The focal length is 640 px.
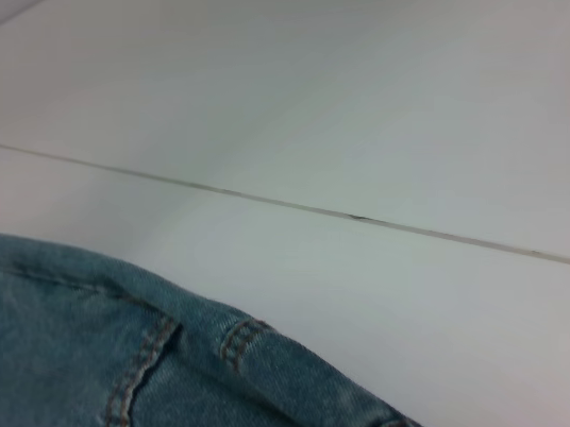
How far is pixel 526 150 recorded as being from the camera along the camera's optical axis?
1.538 feet

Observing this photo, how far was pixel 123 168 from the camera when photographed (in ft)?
1.859

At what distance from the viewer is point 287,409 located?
31.5cm

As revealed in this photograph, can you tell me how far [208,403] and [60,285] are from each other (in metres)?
0.155

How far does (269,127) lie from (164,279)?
213mm

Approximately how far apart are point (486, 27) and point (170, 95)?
0.324 meters

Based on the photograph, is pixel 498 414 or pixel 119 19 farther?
pixel 119 19

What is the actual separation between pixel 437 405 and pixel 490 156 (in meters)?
0.218

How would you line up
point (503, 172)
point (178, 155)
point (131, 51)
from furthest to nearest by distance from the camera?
point (131, 51) > point (178, 155) > point (503, 172)

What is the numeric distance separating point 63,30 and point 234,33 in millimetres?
283

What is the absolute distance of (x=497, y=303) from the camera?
1.186ft

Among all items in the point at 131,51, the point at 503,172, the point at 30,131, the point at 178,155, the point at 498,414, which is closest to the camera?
the point at 498,414

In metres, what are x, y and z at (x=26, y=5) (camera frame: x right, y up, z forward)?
(-0.397, 0.319, 0.996)

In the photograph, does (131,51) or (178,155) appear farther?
(131,51)

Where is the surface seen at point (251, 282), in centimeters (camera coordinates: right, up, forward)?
(-2.2, -4.4, 41.5)

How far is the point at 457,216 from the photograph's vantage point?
0.427 meters

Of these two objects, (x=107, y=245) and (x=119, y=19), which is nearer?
(x=107, y=245)

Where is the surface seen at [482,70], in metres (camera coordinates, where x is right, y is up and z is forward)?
(0.175, 0.127, 0.576)

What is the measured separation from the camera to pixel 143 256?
460mm

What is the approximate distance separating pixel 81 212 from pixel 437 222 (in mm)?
282

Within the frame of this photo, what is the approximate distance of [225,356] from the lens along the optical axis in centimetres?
34.0

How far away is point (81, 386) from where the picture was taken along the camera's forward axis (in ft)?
1.191

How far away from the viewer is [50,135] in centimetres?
64.7
